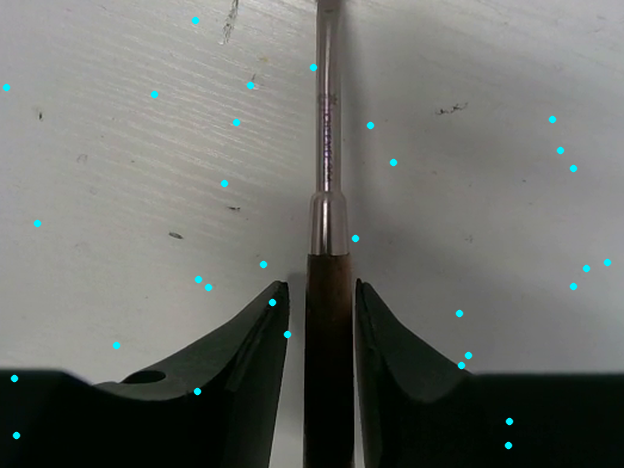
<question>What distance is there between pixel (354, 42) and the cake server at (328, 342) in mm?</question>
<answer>82</answer>
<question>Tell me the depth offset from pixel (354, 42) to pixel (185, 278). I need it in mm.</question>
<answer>35</answer>
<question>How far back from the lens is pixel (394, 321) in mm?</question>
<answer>108</answer>
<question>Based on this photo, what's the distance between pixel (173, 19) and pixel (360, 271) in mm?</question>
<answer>90</answer>
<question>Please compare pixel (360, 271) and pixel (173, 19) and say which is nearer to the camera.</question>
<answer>pixel (173, 19)</answer>
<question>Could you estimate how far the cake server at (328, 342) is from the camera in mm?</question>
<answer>133</answer>
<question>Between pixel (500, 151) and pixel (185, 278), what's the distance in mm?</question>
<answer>107</answer>
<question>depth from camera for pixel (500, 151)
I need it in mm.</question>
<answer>130</answer>
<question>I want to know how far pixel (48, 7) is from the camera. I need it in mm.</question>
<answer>128</answer>
